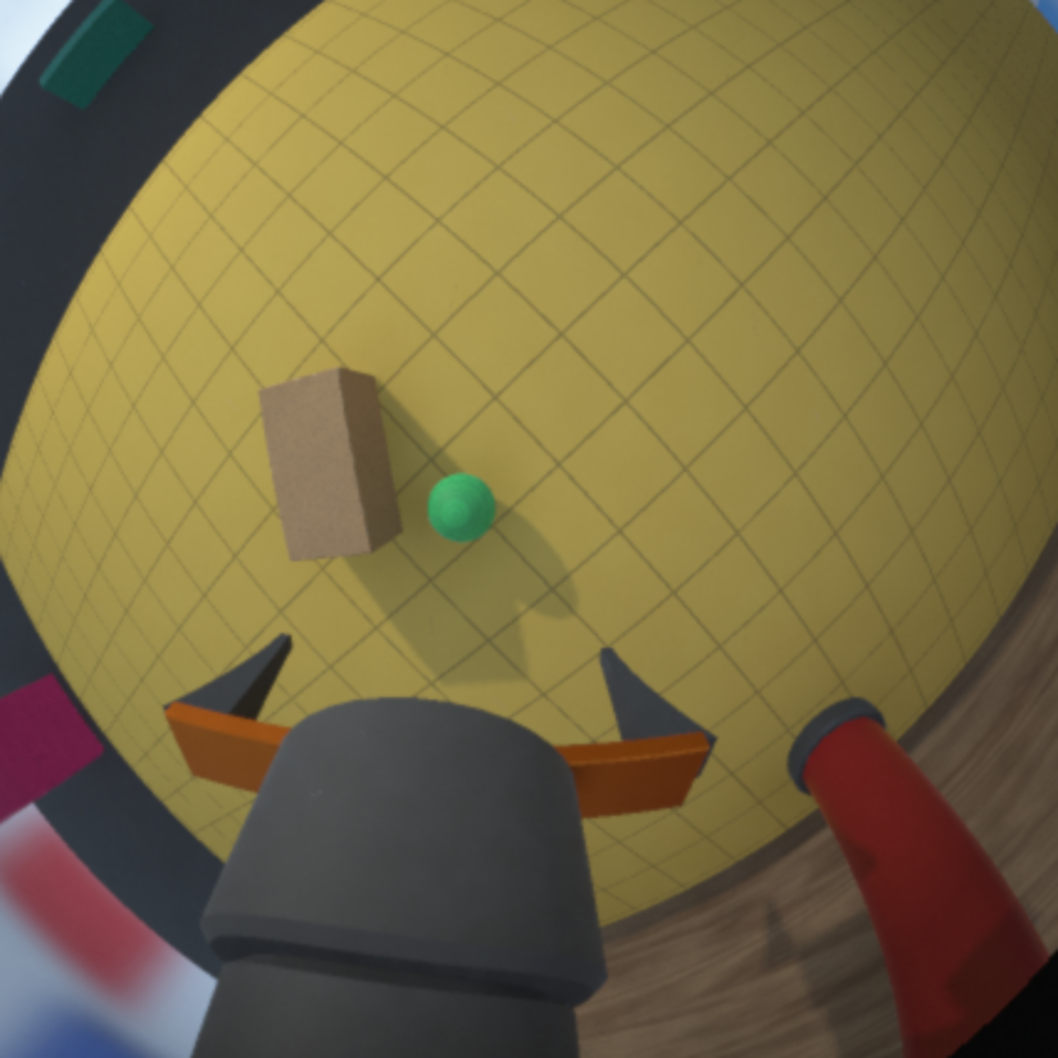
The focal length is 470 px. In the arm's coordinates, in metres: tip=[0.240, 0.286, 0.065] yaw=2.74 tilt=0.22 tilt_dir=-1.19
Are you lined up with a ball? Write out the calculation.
Ball: pixel (461, 507)
Where the gripper would land: (501, 537)
Error right in the image ≈ -0.018 m
Error up in the image ≈ 0.024 m
Image right, in the arm's axes = (cos(yaw), sin(yaw)) = (cos(2.74), sin(2.74)) = (-0.920, 0.391)
Image up, in the arm's axes = (-sin(yaw), cos(yaw)) = (-0.391, -0.920)
Move = error right × image right + error up × image up = -0.018 × (-0.920, 0.391) + 0.024 × (-0.391, -0.920) = (0.007, -0.029) m
New position = tip + move = (0.240, 0.286) + (0.007, -0.029) = (0.247, 0.257) m
Distance to move = √(0.007² + (-0.029)²) = 0.030 m
Lined up (within 0.02 m)? 0.030 ≥ 0.02, so no
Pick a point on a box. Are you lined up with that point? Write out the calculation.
Box: pixel (330, 463)
Where the gripper would land: (501, 537)
Error right in the image ≈ -0.088 m
Error up in the image ≈ 0.048 m
Image right, in the arm's axes = (cos(yaw), sin(yaw)) = (cos(2.74), sin(2.74)) = (-0.920, 0.391)
Image up, in the arm's axes = (-sin(yaw), cos(yaw)) = (-0.391, -0.920)
Move = error right × image right + error up × image up = -0.088 × (-0.920, 0.391) + 0.048 × (-0.391, -0.920) = (0.062, -0.079) m
New position = tip + move = (0.240, 0.286) + (0.062, -0.079) = (0.302, 0.207) m
Distance to move = √(0.062² + (-0.079)²) = 0.100 m
Lined up (within 0.02 m)? 0.100 ≥ 0.02, so no
